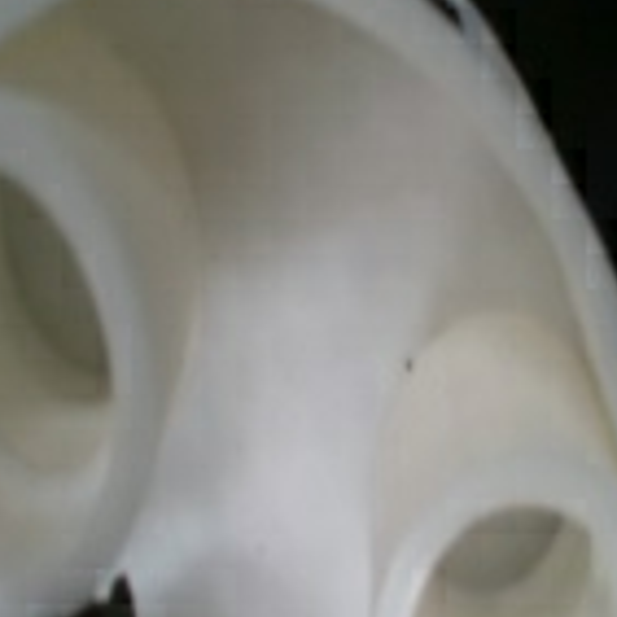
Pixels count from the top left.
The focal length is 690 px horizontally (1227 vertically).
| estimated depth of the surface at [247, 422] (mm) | 97 |
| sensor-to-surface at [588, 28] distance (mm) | 85 |
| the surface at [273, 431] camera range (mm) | 97 |
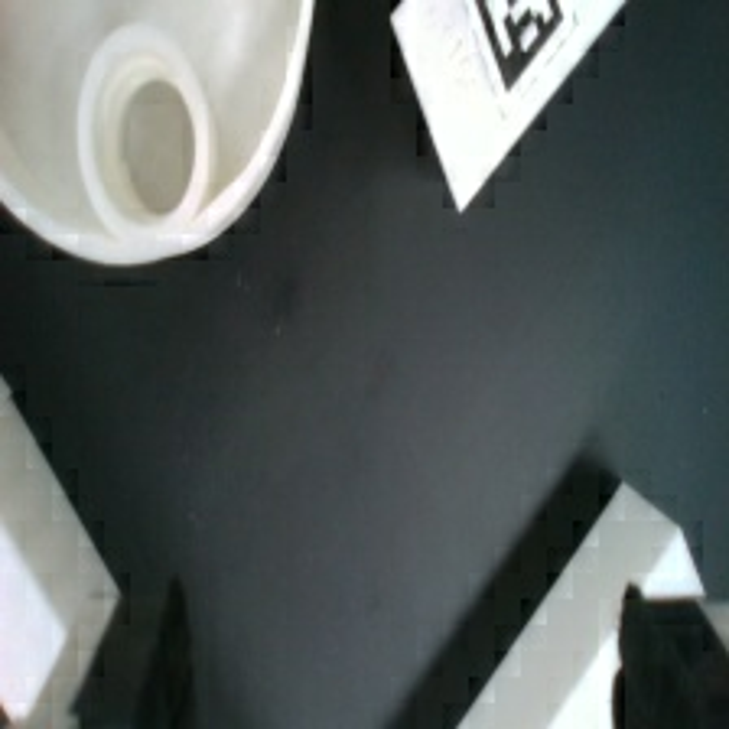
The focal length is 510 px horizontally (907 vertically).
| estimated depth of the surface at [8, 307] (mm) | 159 |
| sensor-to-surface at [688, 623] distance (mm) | 73 |
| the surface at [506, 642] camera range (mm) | 197 |
